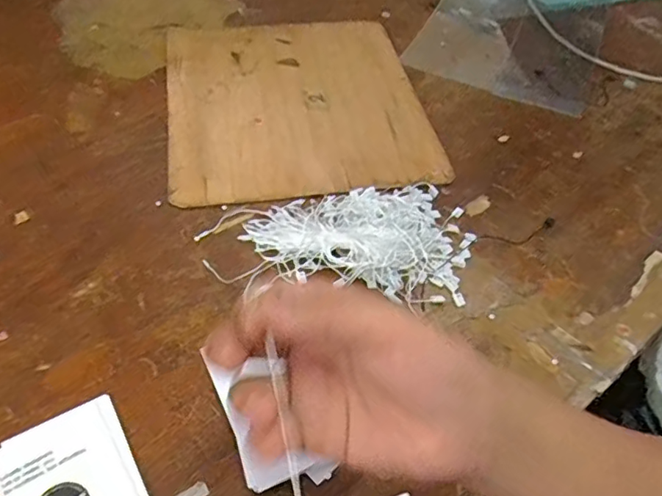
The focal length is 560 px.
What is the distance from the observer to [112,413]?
33.4 cm

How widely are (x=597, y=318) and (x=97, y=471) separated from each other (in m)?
0.346

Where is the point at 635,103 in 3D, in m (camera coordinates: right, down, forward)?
(0.328, -0.155, 0.597)

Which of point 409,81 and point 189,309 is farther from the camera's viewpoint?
point 409,81

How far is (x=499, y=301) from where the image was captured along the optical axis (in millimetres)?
408

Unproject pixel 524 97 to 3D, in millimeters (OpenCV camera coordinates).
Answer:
(211, -165, 605)

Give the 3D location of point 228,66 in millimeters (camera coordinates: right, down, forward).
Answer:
(-108, -192, 585)

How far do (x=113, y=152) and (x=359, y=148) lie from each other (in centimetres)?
22.1

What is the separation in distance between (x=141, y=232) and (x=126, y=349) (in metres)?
0.105

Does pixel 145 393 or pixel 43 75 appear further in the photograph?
pixel 43 75

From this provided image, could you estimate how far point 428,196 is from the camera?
47.4cm

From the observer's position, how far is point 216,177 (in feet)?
1.559

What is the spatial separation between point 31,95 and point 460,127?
42.2 cm

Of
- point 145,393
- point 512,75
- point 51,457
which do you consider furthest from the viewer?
point 512,75

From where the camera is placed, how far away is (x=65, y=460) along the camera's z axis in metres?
0.314

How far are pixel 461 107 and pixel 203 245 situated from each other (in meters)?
0.306

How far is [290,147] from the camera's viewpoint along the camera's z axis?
0.507 m

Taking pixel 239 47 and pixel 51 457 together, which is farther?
pixel 239 47

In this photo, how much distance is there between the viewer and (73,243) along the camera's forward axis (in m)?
0.423

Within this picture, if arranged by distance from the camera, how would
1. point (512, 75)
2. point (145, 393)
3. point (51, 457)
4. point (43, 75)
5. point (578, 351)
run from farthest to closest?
point (512, 75), point (43, 75), point (578, 351), point (145, 393), point (51, 457)

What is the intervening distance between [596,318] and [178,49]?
485mm

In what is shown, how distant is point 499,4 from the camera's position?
719 millimetres

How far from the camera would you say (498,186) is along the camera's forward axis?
48.9 cm
